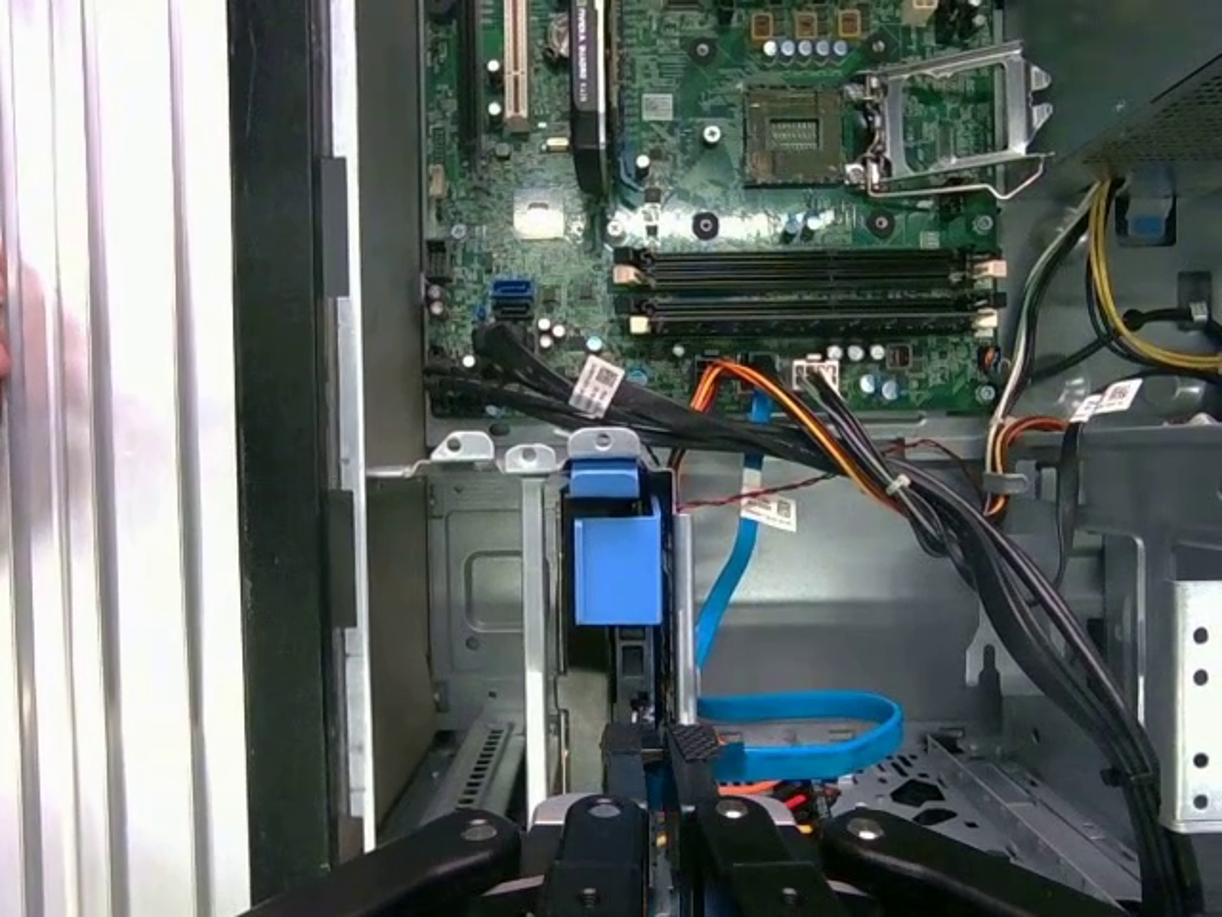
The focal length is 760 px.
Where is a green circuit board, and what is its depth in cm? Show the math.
Position in the image: (510, 214)
Edge pixels: (428, 206), (995, 206)
Size in pixels = 995 − 428 = 567 px
Actual size ≈ 24.4 cm
Depth = focal length × actual size ÷ size in pixels = 760 × 24.4 ÷ 567 = 32.7 cm
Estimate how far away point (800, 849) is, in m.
0.10
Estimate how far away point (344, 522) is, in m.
0.17
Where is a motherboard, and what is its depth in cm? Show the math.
Position in the image: (646, 201)
Edge pixels: (428, 207), (997, 207)
Size in pixels = 997 − 428 = 569 px
Actual size ≈ 24.5 cm
Depth = focal length × actual size ÷ size in pixels = 760 × 24.5 ÷ 569 = 32.7 cm
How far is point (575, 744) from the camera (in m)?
0.19
